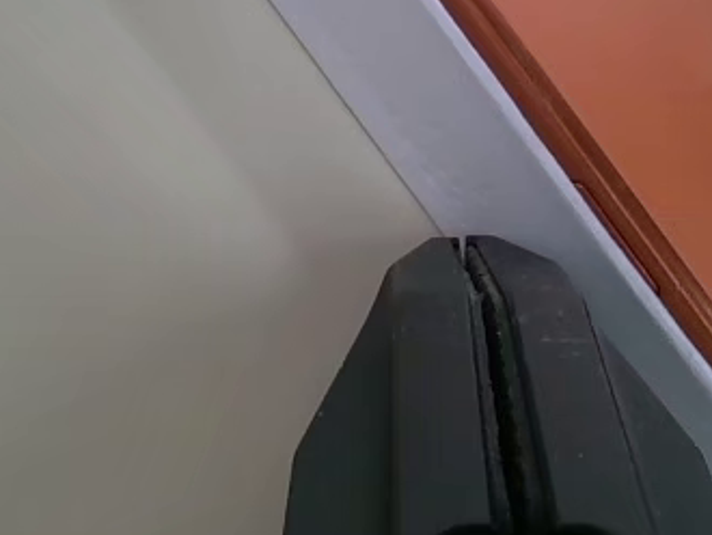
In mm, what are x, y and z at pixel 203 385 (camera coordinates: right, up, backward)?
(-16, -12, -92)

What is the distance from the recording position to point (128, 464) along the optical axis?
87 mm

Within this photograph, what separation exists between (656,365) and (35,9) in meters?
0.08

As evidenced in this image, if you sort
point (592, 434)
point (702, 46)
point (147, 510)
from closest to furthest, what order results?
1. point (592, 434)
2. point (147, 510)
3. point (702, 46)

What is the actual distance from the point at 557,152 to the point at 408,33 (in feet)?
0.07

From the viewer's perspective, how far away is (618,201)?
9.7cm

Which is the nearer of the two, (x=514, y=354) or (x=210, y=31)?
(x=514, y=354)

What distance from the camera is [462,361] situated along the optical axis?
2.73 inches

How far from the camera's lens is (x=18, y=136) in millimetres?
91

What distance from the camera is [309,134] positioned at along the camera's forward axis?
0.11 meters

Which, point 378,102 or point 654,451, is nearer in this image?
point 654,451

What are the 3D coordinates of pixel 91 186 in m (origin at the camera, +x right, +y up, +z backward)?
(-0.029, 0.009, -0.093)

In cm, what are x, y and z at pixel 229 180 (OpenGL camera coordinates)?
(-1.5, 1.1, -10.2)

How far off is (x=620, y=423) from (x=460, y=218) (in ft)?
0.15

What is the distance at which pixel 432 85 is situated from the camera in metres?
0.10

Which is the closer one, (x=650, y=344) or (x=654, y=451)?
(x=654, y=451)

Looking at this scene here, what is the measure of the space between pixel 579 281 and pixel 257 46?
50 mm

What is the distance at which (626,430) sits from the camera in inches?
2.53

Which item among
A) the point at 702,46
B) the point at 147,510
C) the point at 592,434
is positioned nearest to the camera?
the point at 592,434

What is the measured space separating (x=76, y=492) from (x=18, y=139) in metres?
0.04

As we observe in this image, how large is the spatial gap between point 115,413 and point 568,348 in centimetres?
4.5

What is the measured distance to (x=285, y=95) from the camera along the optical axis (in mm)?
110

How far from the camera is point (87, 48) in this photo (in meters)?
0.10
